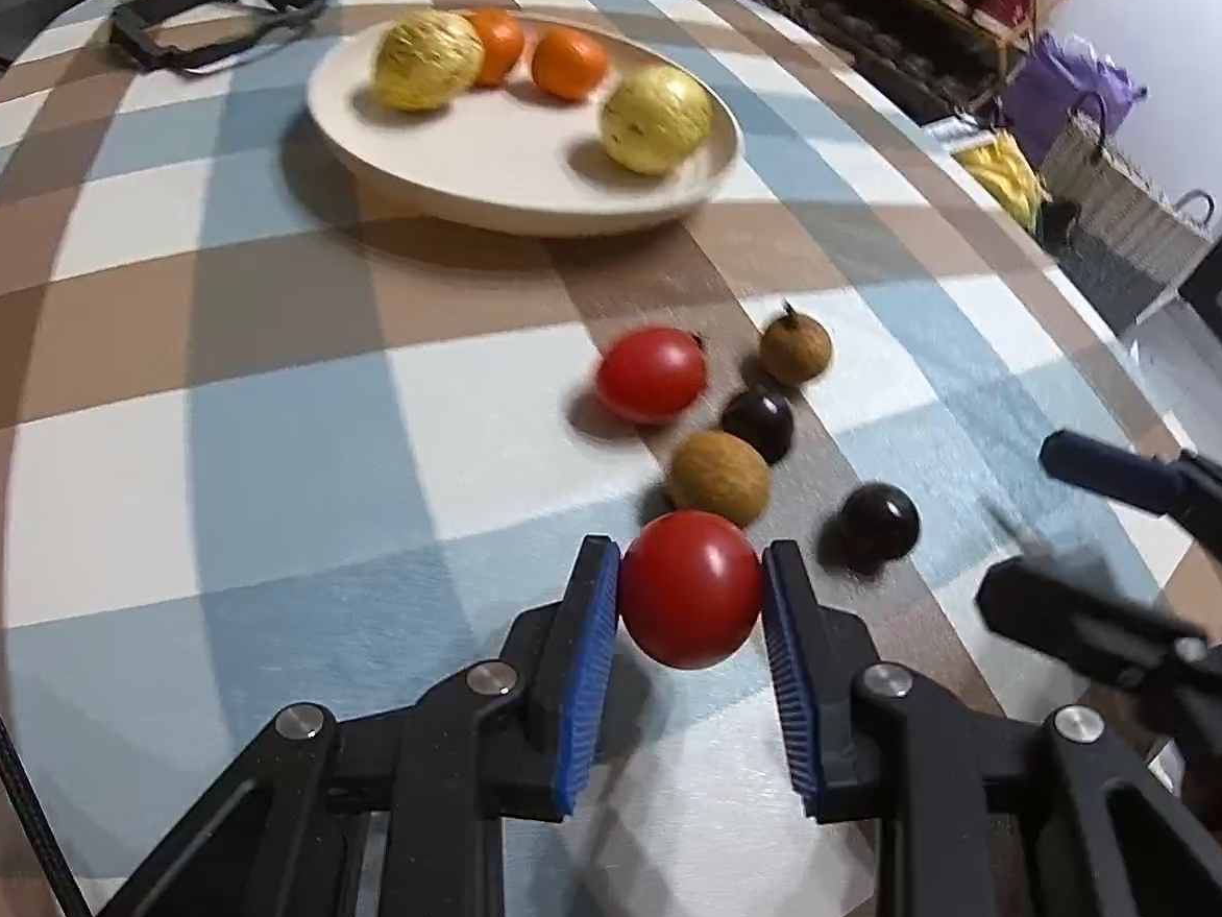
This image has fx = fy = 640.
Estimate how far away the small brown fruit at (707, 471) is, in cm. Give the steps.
Physical size ~ 3.1 cm
Opposite edges: (671, 461), (769, 490)
Apparent size = sqrt((769 - 671)**2 + (490 - 461)**2) = 102 px
Depth = focal length * physical size / apparent size = 640 * 3.1 / 102 = 19.5 cm
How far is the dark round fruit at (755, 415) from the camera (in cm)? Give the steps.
Physical size ~ 2.5 cm
Opposite edges: (732, 398), (791, 443)
Apparent size = sqrt((791 - 732)**2 + (443 - 398)**2) = 74 px
Depth = focal length * physical size / apparent size = 640 * 2.5 / 74 = 21.6 cm
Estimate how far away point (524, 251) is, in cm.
26.0
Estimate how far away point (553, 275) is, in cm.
25.6
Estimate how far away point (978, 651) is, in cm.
20.6
